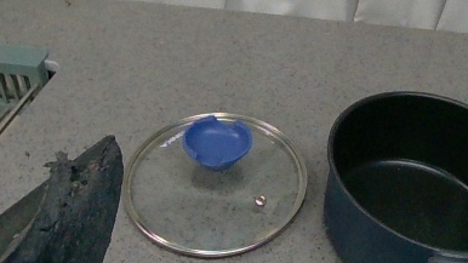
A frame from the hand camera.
- vertical TCP jog to the pot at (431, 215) in wrist frame: Down: 10.4 inches
- the pot depth: 16.9 inches
